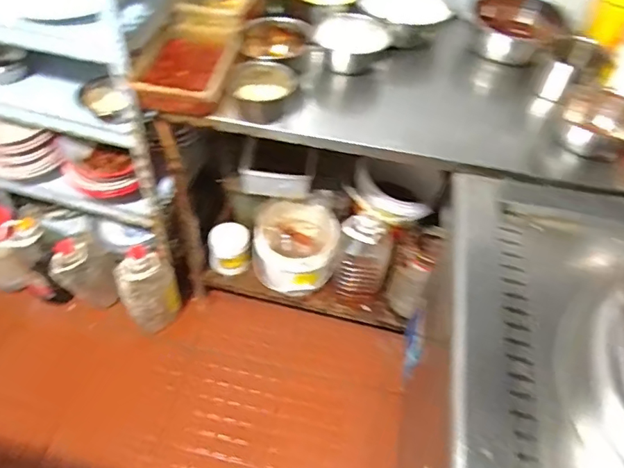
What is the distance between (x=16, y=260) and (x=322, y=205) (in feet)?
3.600

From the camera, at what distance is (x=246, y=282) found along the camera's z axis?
5.289ft

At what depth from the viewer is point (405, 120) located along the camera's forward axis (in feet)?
4.810

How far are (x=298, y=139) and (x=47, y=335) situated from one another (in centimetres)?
117.4

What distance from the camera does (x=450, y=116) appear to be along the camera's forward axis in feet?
4.620

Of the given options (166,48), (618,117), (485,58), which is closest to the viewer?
(618,117)

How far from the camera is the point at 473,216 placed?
93.7 cm

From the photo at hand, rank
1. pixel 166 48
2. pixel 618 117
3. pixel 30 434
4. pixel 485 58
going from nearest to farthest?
pixel 618 117, pixel 166 48, pixel 485 58, pixel 30 434

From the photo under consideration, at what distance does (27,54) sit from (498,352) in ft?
4.208

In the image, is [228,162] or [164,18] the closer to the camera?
[164,18]

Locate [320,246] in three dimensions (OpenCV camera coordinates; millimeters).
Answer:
(23, 39, 1499)

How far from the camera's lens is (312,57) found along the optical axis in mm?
1309

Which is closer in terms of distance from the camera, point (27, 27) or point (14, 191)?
point (27, 27)

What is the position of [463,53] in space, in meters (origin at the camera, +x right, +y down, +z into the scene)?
(0.397, -0.477, 1.346)

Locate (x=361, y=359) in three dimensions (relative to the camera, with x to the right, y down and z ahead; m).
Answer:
(0.155, 0.395, 1.577)

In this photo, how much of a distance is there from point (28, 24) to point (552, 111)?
1236 mm

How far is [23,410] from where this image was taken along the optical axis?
4.928 ft

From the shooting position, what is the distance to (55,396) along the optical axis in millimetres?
1551

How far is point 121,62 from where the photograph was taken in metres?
1.003

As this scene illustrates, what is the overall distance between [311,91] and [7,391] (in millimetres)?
1353

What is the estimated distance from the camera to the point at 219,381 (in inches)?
62.45

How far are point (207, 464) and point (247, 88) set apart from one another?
1.065m
